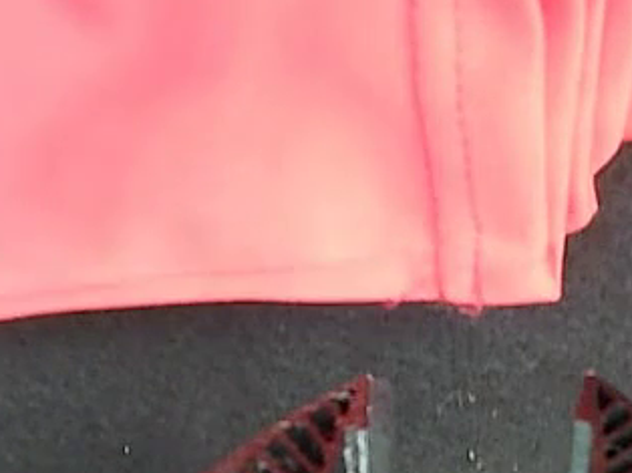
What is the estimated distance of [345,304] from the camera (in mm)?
182

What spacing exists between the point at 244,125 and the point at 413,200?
0.032 metres

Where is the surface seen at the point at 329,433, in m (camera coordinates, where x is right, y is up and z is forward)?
(0.002, -0.026, 0.121)

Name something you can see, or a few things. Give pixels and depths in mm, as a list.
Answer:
- red shirt [184,37]: 151 mm

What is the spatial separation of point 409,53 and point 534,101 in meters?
0.021

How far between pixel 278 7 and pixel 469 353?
80 millimetres

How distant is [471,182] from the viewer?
0.503 feet

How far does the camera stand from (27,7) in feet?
0.506

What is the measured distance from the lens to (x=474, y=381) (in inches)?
7.42

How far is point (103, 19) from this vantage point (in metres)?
0.152

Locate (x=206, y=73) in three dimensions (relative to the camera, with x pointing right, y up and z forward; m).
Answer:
(-0.018, 0.027, 0.153)

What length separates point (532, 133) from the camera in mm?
146

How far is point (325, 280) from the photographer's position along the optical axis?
0.171m

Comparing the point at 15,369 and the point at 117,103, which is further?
the point at 15,369

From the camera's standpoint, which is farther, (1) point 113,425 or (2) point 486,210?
(1) point 113,425

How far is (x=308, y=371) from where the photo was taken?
0.194 metres

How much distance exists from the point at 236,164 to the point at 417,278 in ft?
0.128
